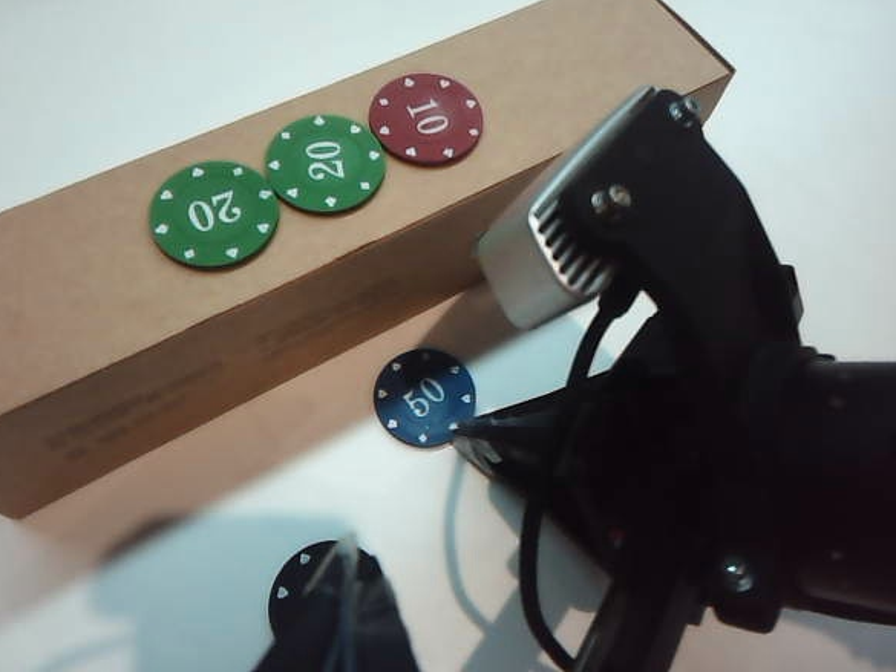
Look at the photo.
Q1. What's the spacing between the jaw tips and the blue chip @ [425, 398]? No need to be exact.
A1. 168 mm

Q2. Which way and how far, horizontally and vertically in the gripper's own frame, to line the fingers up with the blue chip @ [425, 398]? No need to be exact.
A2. right by 10 mm, down by 78 mm

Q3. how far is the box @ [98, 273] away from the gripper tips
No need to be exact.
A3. 147 mm

